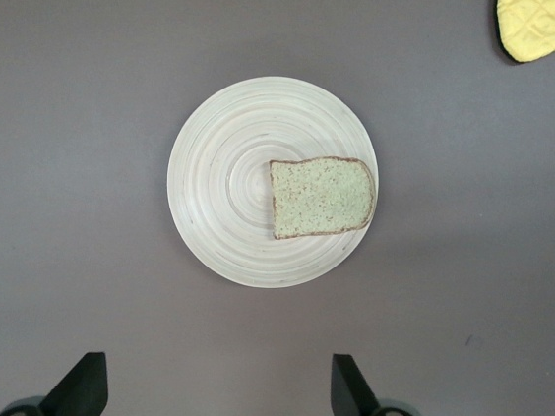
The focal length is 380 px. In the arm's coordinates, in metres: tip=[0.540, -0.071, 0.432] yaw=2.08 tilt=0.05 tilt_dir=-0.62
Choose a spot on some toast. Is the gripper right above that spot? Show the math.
Toast: pixel (324, 198)
Where the gripper would land: (249, 242)
Error right in the picture ≈ 0.108 m
Error up in the picture ≈ 0.067 m
Picture right, in the arm's axes = (cos(yaw), sin(yaw)) = (cos(2.08), sin(2.08)) = (-0.487, 0.873)
Picture up, in the arm's axes = (-sin(yaw), cos(yaw)) = (-0.873, -0.487)
Move = error right × picture right + error up × picture up = 0.108 × (-0.487, 0.873) + 0.067 × (-0.873, -0.487) = (-0.111, 0.062) m
Target = tip + move = (0.540, -0.071) + (-0.111, 0.062) = (0.429, -0.009) m
Distance to move = √((-0.111)² + 0.062²) = 0.127 m
Lined up (within 0.02 m)? 0.127 ≥ 0.02, so no
